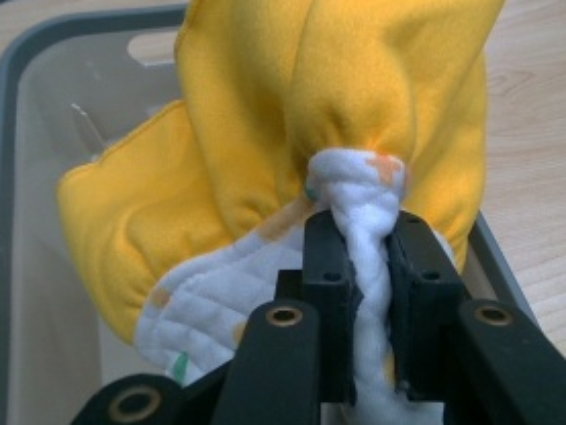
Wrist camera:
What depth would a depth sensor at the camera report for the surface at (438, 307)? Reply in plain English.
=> Relative to the camera, the surface at (438, 307) sits at a depth of 7.5 cm.
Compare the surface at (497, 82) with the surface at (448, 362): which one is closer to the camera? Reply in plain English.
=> Comparing the surface at (497, 82) with the surface at (448, 362), the nearer to the camera is the surface at (448, 362).
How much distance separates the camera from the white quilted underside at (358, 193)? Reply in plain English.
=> As far as I can tell, the white quilted underside at (358, 193) is 9.1 cm from the camera.
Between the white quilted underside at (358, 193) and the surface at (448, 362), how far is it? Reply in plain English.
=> The direct distance between the surface at (448, 362) and the white quilted underside at (358, 193) works out to 3.7 cm.
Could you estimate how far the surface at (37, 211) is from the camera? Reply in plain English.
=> From where the picture was taken, the surface at (37, 211) is about 21.6 cm away.
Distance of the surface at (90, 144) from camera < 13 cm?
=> no
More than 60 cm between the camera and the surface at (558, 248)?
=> no
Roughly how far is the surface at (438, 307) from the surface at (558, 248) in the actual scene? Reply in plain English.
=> The distance separating the surface at (438, 307) and the surface at (558, 248) is roughly 24.9 cm.
